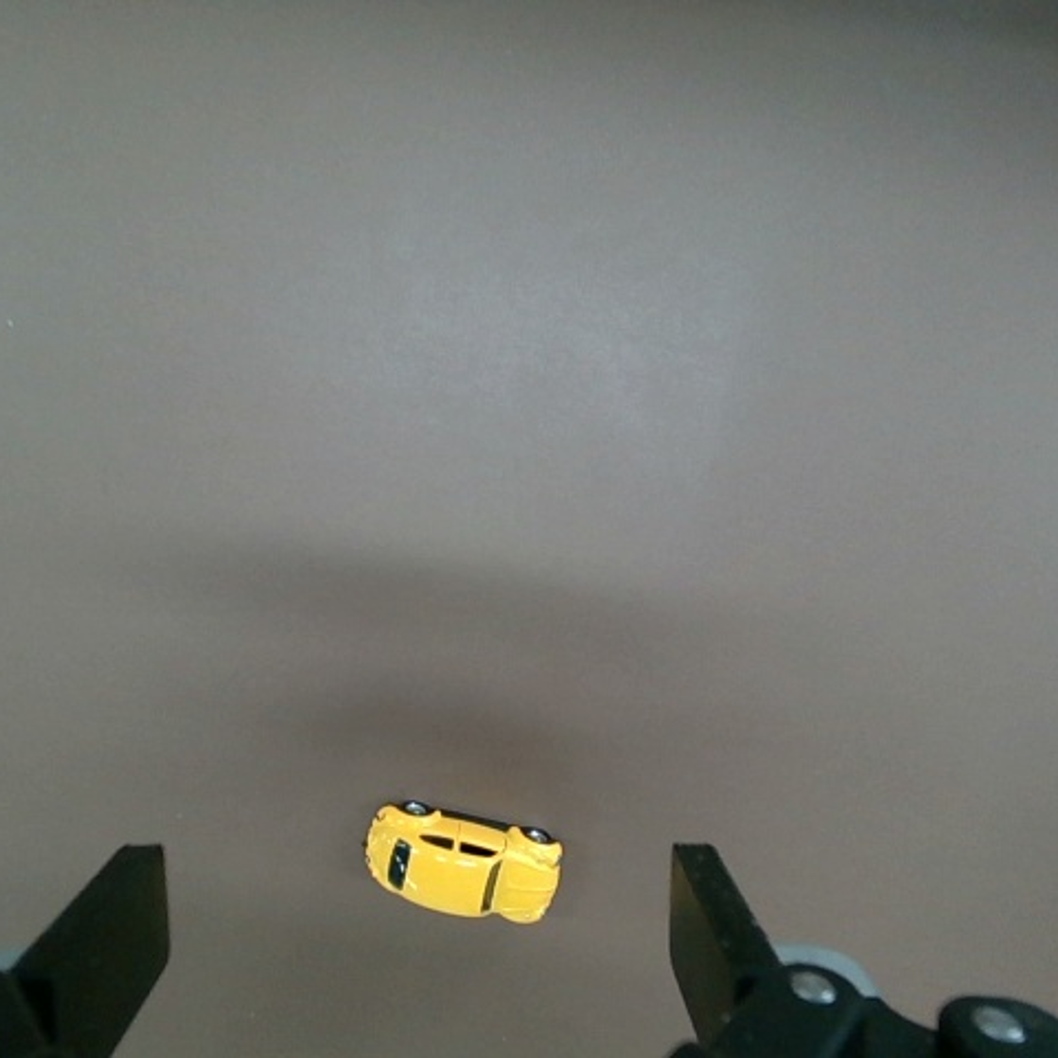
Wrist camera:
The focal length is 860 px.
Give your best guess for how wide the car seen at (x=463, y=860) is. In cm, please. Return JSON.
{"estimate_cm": 4.9}
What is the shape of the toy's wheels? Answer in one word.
Round
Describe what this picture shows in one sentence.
A small yellow toy car sits on a plain grayish-brown surface between the black jaws of an open gripper.
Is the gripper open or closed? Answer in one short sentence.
The gripper is open.
